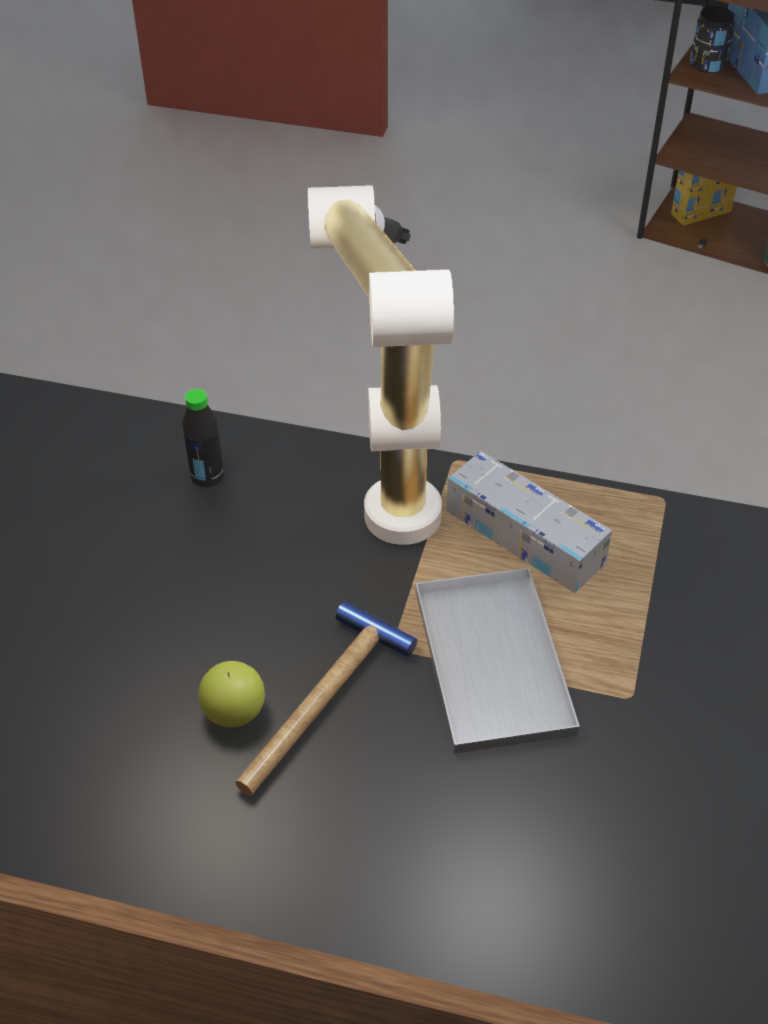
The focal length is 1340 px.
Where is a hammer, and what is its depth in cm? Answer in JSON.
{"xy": [326, 689], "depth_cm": 166.0}
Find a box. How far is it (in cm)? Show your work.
Pixel: (528, 521)
Edge pixels: (454, 473), (601, 567)
Size in pixels = √((601 - 454)² + (567 - 473)²) = 174 px
Real size ≈ 23.8 cm
Distance = focal length × real size / size in pixels = 1340 × 23.8 / 174 = 183.3 cm
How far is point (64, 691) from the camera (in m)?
1.690
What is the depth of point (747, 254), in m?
3.488
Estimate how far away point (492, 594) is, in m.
1.789
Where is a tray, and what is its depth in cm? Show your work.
Pixel: (494, 661)
Edge pixels: (435, 673), (553, 645)
Size in pixels = √((553 - 435)² + (673 - 645)²) = 121 px
Real size ≈ 15.9 cm
Distance = focal length × real size / size in pixels = 1340 × 15.9 / 121 = 176.1 cm
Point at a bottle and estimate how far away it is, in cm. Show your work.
Pixel: (202, 440)
Edge pixels: (185, 440), (218, 435)
Size in pixels = √((218 - 185)² + (440 - 435)²) = 33 px
Real size ≈ 4.6 cm
Distance = focal length × real size / size in pixels = 1340 × 4.6 / 33 = 186.8 cm
